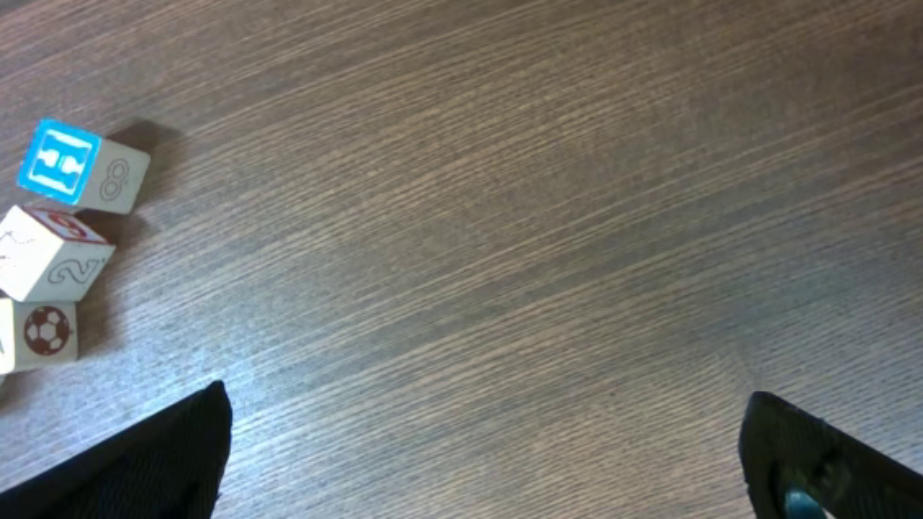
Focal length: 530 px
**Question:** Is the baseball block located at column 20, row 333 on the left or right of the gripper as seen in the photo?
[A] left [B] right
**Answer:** [A] left

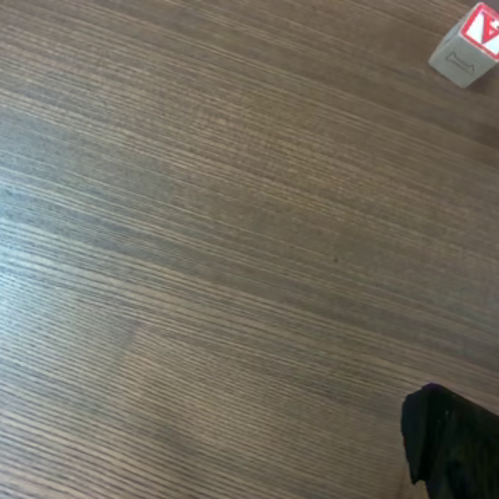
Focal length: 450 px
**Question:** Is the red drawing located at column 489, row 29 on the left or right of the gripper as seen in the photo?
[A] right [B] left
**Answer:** [A] right

